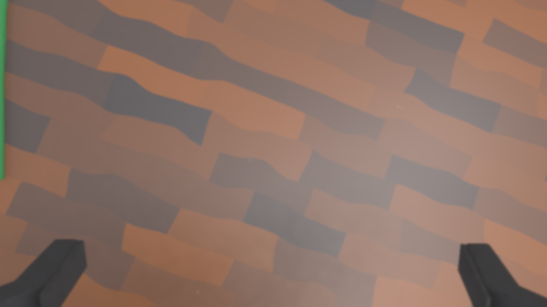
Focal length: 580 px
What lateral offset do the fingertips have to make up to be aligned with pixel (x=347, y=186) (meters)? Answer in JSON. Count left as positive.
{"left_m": -0.028}
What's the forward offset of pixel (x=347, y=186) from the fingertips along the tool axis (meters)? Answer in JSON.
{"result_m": 0.102}
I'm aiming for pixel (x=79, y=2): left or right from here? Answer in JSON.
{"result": "left"}
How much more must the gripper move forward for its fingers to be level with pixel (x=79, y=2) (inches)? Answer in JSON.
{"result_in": 4.9}
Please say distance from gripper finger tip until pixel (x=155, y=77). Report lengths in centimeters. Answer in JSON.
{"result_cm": 13.1}
